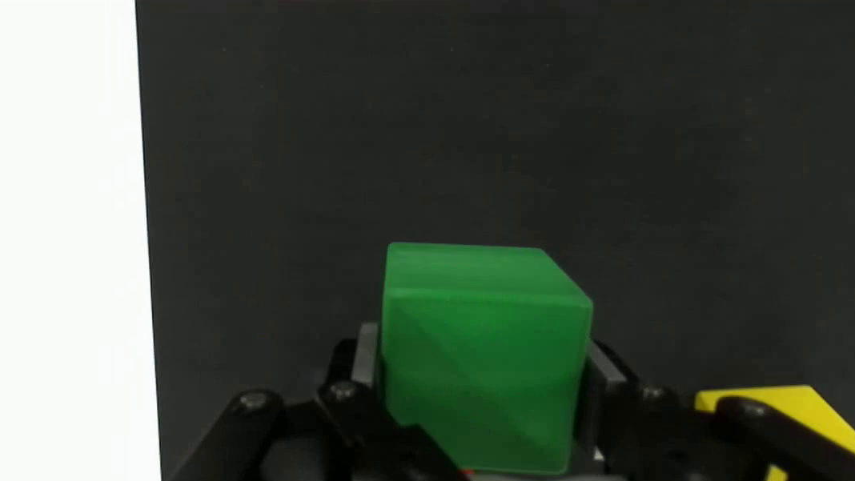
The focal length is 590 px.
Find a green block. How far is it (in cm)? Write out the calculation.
Location: (486, 310)
Edge pixels: (381, 351), (583, 364)
Apparent span = √((583 - 381)² + (364 - 351)²) = 202 px
Physical span ≈ 5.1 cm
Distance = focal length × physical span / apparent span = 590 × 5.1 / 202 = 14.9 cm
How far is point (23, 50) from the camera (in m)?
0.270
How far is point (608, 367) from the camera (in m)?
0.144
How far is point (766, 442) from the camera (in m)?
0.114
